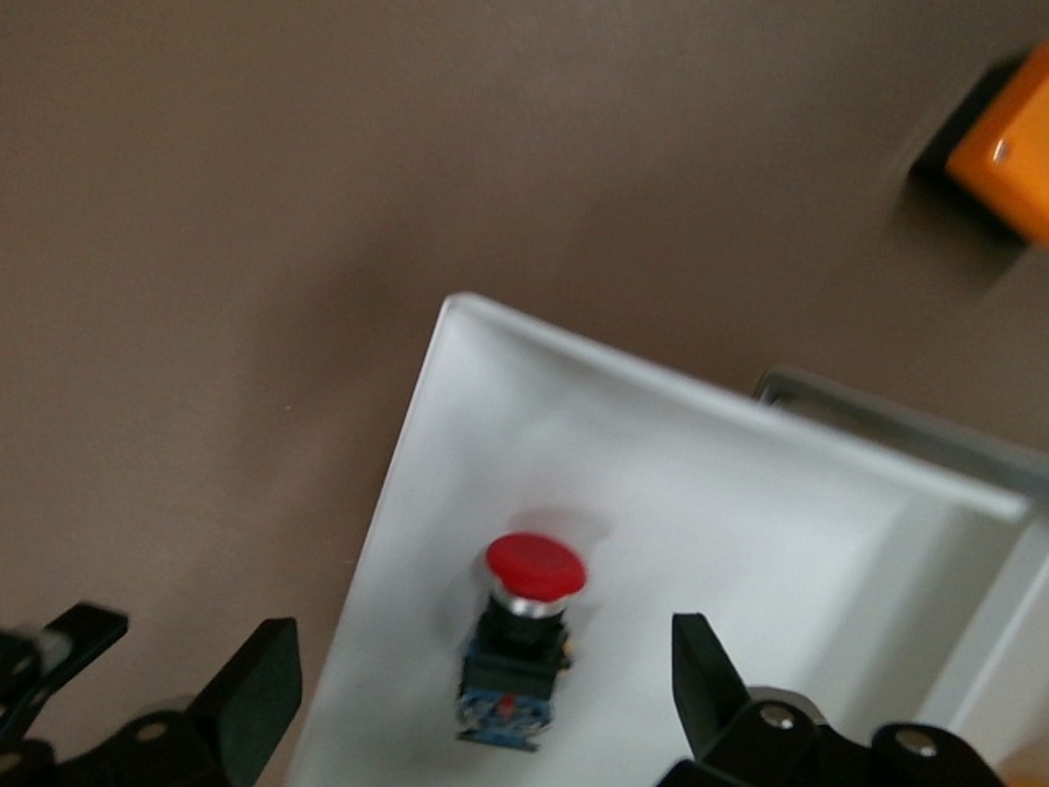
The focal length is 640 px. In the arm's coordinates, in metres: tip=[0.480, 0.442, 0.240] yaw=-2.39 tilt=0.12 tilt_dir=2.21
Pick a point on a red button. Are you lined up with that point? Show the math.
Red button: pixel (533, 564)
Spot straight below the gripper: (502, 487)
Gap right in the picture ~ 0.012 m
Gap up in the picture ~ -0.024 m
Picture right, in the arm's axes = (cos(yaw), sin(yaw)) = (cos(-2.39), sin(-2.39)) = (-0.731, -0.683)
Picture up, in the arm's axes = (-sin(yaw), cos(yaw)) = (0.683, -0.731)
Move = gap right * picture right + gap up * picture up = 0.012 * (-0.731, -0.683) + (-0.024) * (0.683, -0.731) = (-0.025, 0.009) m
Goal = tip + move = (0.480, 0.442) + (-0.025, 0.009) = (0.455, 0.451) m
Length of the move = sqrt((-0.025)**2 + 0.009**2) = 0.027 m
Lined up (within 0.02 m)? 0.027 >= 0.02, so no
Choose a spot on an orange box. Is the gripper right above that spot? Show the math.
Orange box: pixel (1000, 163)
Spot straight below the gripper: (502, 487)
Gap right in the picture ~ 0.243 m
Gap up in the picture ~ 0.133 m
Picture right, in the arm's axes = (cos(yaw), sin(yaw)) = (cos(-2.39), sin(-2.39)) = (-0.731, -0.683)
Picture up, in the arm's axes = (-sin(yaw), cos(yaw)) = (0.683, -0.731)
Move = gap right * picture right + gap up * picture up = 0.243 * (-0.731, -0.683) + 0.133 * (0.683, -0.731) = (-0.087, -0.263) m
Goal = tip + move = (0.480, 0.442) + (-0.087, -0.263) = (0.393, 0.179) m
Length of the move = sqrt((-0.087)**2 + (-0.263)**2) = 0.277 m
Lined up (within 0.02 m)? 0.277 >= 0.02, so no
